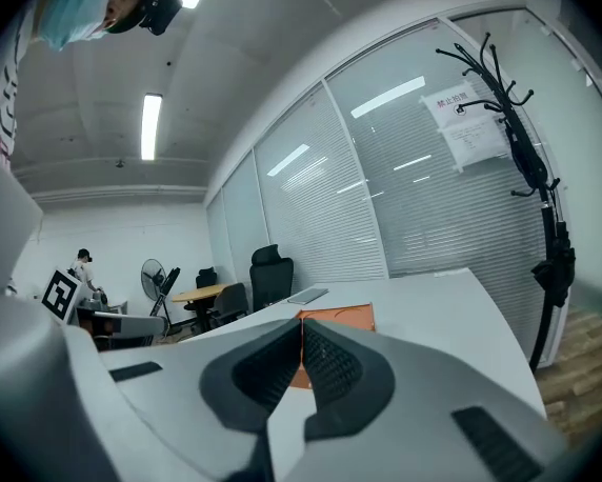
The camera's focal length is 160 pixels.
How much farther into the scene does the spot at pixel (326, 148) lie than the spot at pixel (444, 250)?
Answer: about 0.42 meters
Find the distance between the standing fan near (154, 279) and the camera.
Answer: about 2.30 meters
Can you tell me which is farther away, the spot at pixel (214, 184) or the spot at pixel (329, 240)?
Answer: the spot at pixel (214, 184)
Camera-to-spot at pixel (310, 250) range?
Answer: about 1.33 meters
how far is it the standing fan near (154, 279) to the spot at pixel (291, 120)
Answer: about 3.40 meters
please estimate depth for the spot at pixel (321, 161)
Answer: about 1.16 meters
Tell me how far into the scene the spot at pixel (291, 120) sits, measured from the camera.
Answer: about 1.33 meters
